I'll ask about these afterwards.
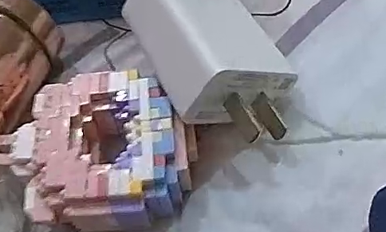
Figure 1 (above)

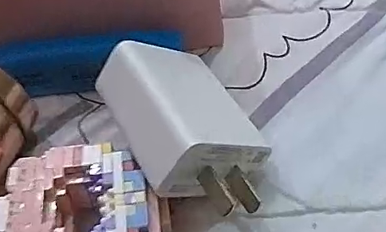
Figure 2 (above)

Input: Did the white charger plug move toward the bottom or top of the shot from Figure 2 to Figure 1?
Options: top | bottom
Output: top
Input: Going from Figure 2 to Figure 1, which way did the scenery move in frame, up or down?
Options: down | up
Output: up
